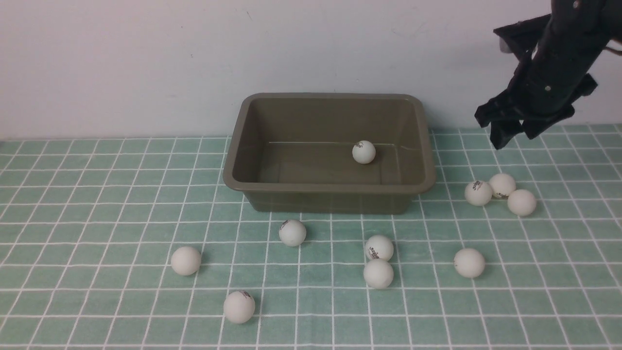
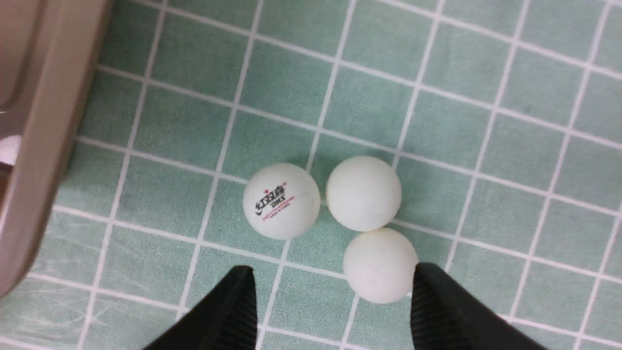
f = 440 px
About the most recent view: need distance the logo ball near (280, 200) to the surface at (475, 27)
152 mm.
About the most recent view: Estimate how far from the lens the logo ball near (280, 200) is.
212 mm.
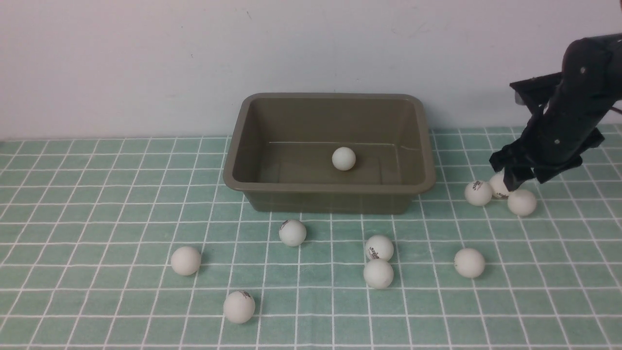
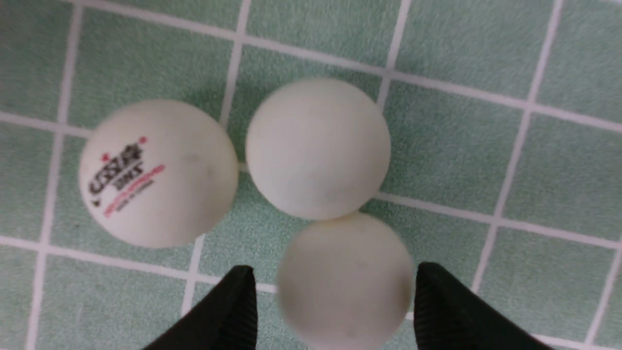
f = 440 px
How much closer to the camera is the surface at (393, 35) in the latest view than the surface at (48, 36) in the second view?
88 mm.
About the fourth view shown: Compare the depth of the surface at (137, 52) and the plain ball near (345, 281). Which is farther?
The surface at (137, 52).
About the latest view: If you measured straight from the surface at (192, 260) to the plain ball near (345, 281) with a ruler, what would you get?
60 mm.
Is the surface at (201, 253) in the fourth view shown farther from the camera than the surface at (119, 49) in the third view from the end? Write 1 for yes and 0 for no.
0
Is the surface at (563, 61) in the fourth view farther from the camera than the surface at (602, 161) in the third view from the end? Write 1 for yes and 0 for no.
0
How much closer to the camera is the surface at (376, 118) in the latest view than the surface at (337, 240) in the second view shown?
139 mm.
